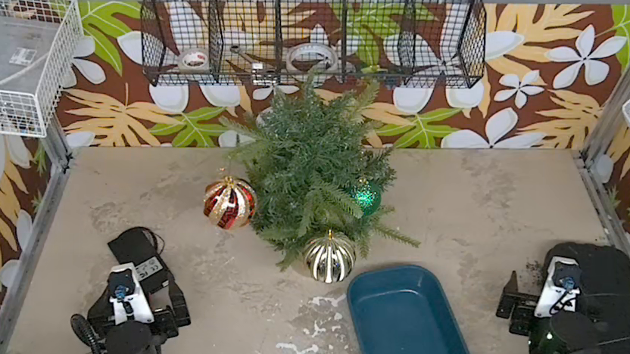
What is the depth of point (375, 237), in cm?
86.7
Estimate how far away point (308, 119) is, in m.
0.794
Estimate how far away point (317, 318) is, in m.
0.978
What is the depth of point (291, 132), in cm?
80.9
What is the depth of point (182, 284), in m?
1.026
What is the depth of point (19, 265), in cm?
110.8
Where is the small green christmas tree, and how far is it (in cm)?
(318, 173), 83.1 cm
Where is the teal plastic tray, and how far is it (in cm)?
(413, 346), 94.7 cm
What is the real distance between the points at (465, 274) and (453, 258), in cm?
3.7
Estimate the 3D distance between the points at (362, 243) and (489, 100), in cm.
51.5
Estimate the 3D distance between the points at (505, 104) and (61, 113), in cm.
94.7
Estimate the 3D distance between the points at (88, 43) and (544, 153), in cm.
99.8
